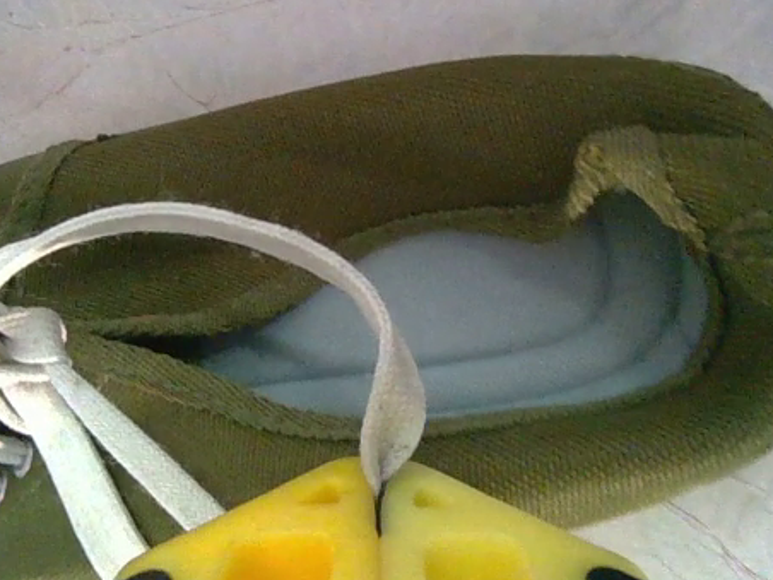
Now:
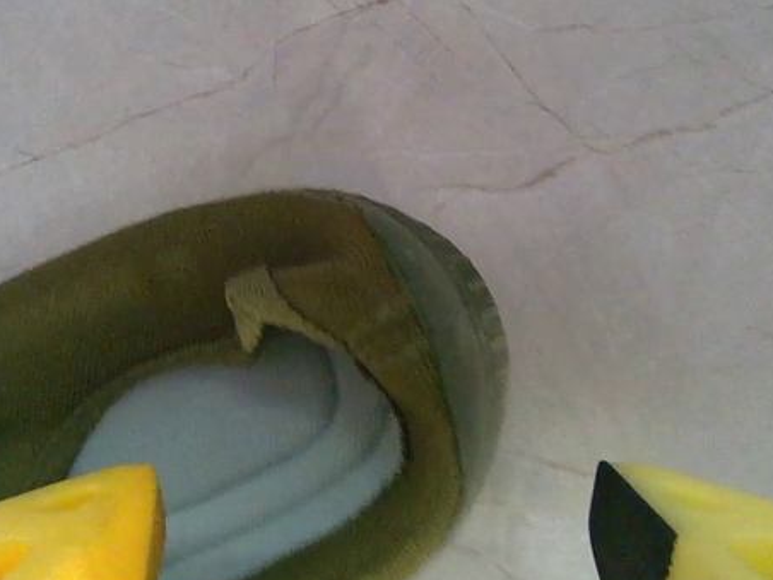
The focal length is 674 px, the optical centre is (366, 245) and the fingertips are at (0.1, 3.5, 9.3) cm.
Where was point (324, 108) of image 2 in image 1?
[660, 10]
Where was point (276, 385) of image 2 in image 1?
[547, 269]
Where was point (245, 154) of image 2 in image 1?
[554, 39]
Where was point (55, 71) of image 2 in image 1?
out of view
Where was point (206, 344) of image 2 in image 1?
[496, 208]
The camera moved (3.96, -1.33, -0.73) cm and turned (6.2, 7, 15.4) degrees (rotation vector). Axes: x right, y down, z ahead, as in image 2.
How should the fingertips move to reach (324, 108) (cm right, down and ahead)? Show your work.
Match in image 1: (660, 10)
Lens distortion: small
Without the rotation = (660, 10) rotated by (-6.2, -7, -15.4) degrees = (502, 42)
Shift in x = 502 - 324 = 178 px
Pixels from centre = 502 - 366 = 136 px
Depth = (focal length · move right - pixels from centre · move ahead) / shift = (674 · 3.96 - 136 · (-0.73)) / 178 = (2669.04 - (-99.28)) / 178 = 2768.32 / 178 = 15.6 cm
Right of the camera = (x - centre x) · depth / focal length = (324 - 366) · 15.6 / 674 = -1.0 cm
Down from the camera = (y - centre y) · depth / focal length = (108 - 245) · 15.6 / 674 = -3.2 cm
From the fingertips = (right, down, depth) - fingertips = (-1.0, -3.2, 15.6) - (0.1, 3.5, 9.3) = (-1.1, -6.7, 6.3) cm
Between the fingers? no
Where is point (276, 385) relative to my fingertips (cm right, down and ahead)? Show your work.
Match in image 1: (547, 269)
Lens distortion: small
Without the rotation = (547, 269) rotated by (-6.2, -7, -15.4) degrees = (472, 303)
Shift in x = 472 - 276 = 196 px
Pixels from centre = 472 - 366 = 106 px
Depth = (focal length · move right - pixels from centre · move ahead) / shift = (674 · 3.96 - 106 · (-0.73)) / 196 = (2669.04 - (-77.38)) / 196 = 2746.42 / 196 = 14.0 cm
Right of the camera = (x - centre x) · depth / focal length = (276 - 366) · 14.0 / 674 = -1.9 cm
Down from the camera = (y - centre y) · depth / focal length = (385 - 245) · 14.0 / 674 = 2.9 cm
From the fingertips = (right, down, depth) - fingertips = (-1.9, 2.9, 14.0) - (0.1, 3.5, 9.3) = (-2.0, -0.6, 4.7) cm
Between the fingers? no
